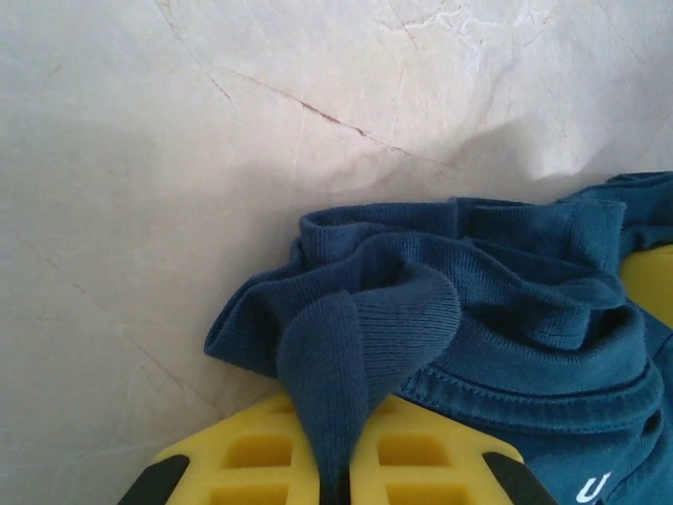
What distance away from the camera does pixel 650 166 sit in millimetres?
169

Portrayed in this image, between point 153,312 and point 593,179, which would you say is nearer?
point 153,312

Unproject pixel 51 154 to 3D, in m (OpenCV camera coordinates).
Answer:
(-0.044, -0.016, 0.064)

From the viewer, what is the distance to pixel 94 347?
0.234 feet

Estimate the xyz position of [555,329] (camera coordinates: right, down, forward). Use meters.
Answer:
(0.050, 0.017, 0.092)

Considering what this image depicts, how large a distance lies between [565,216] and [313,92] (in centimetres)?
7.1

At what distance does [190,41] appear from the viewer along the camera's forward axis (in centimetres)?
7.2

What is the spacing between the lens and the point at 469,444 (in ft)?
0.214

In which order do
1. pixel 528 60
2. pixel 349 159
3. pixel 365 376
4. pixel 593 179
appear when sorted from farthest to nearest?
pixel 593 179 > pixel 528 60 > pixel 349 159 > pixel 365 376

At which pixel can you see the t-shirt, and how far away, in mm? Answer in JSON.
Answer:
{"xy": [505, 316], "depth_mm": 94}

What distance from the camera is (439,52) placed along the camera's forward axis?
102 mm

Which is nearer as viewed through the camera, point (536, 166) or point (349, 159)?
point (349, 159)

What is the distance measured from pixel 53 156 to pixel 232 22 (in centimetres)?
3.9

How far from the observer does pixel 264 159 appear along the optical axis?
0.083 meters

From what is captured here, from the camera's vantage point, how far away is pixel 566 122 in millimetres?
134

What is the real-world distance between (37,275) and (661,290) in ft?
0.584

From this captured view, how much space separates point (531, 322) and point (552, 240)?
0.088 ft

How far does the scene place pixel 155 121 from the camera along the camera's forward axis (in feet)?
0.234
